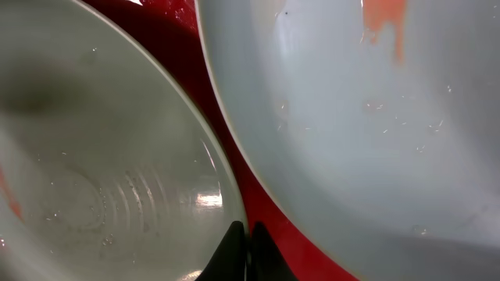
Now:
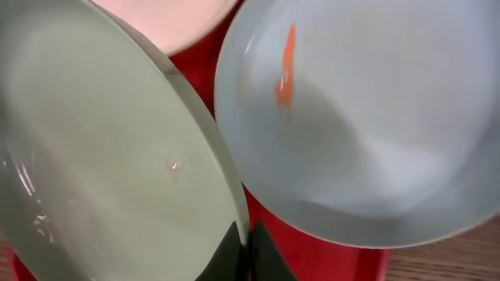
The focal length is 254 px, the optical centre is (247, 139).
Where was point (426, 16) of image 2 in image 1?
out of view
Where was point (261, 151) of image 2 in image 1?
[315, 142]
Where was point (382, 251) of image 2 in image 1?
out of view
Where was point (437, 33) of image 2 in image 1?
out of view
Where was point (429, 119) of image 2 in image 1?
out of view
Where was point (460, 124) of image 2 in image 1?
out of view
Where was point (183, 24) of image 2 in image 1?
out of view
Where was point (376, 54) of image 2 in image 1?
out of view
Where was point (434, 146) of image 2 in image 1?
out of view
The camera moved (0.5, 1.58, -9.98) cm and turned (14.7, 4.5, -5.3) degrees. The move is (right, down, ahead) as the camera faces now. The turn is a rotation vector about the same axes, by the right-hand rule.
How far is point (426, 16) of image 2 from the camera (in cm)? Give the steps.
Match in image 1: out of view, so can't triangulate
Depth by eye: about 15.3 cm
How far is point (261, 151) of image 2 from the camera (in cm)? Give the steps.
Match in image 1: (315, 142)
Lens distortion: small
Without the rotation = (315, 142) rotated by (-14.7, -4.5, 5.3) degrees = (293, 214)
Parallax in y = 214 - 151 = 63 px
Pixels from centre = 214 - 139 = 75 px
Depth = (focal length * move down - pixels from centre * move ahead) / parallax = (254 * 1.58 - 75 * (-9.98)) / 63 = (401.32 - (-748.5)) / 63 = 1149.82 / 63 = 18.3 cm
